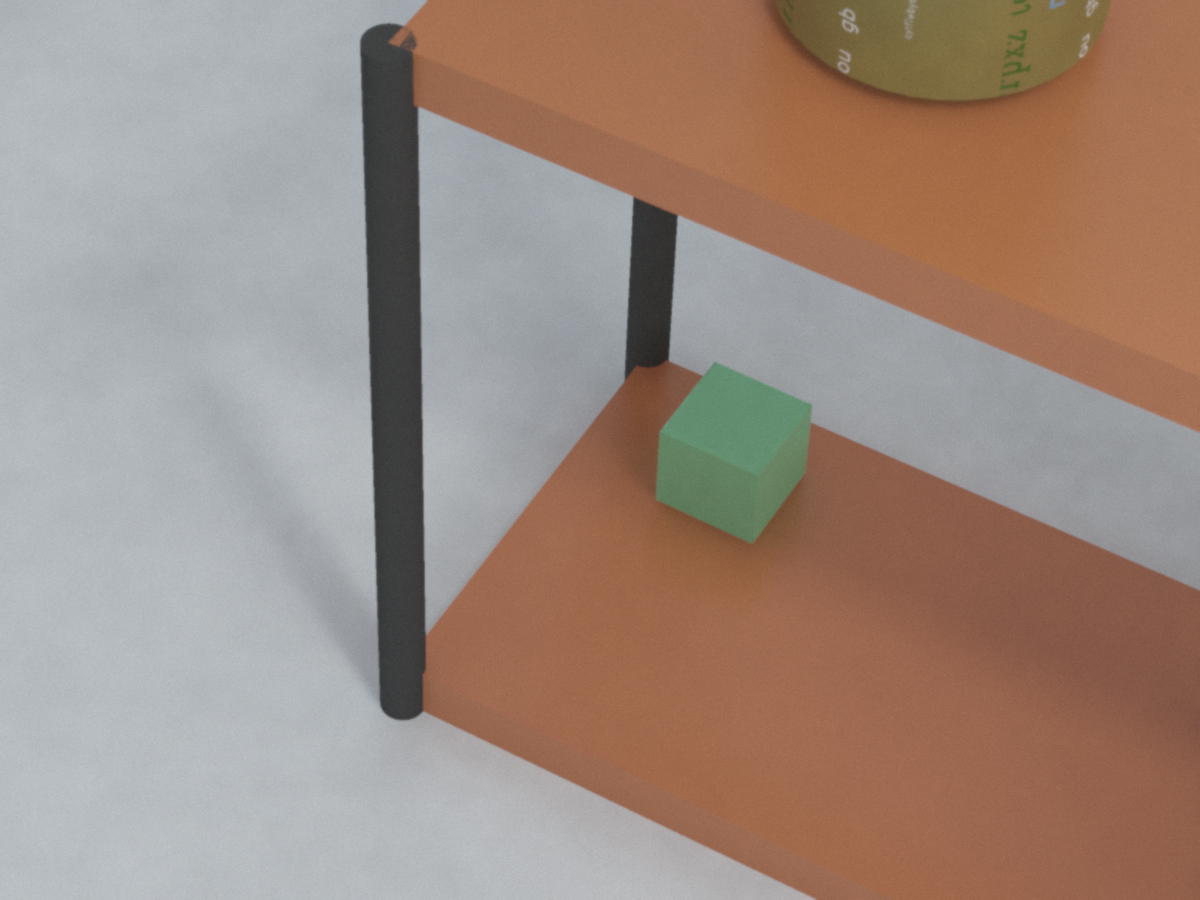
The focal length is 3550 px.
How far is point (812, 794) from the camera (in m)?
1.055
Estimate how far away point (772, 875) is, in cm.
105.5
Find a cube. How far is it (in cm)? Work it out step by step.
Pixel: (733, 452)
Endpoints: (701, 520), (764, 383)
Apparent span = sqrt((764 - 701)**2 + (520 - 383)**2) = 151 px
Physical span ~ 4.8 cm
Depth = focal length * physical span / apparent span = 3550 * 4.8 / 151 = 112.8 cm
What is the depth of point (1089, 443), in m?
1.176
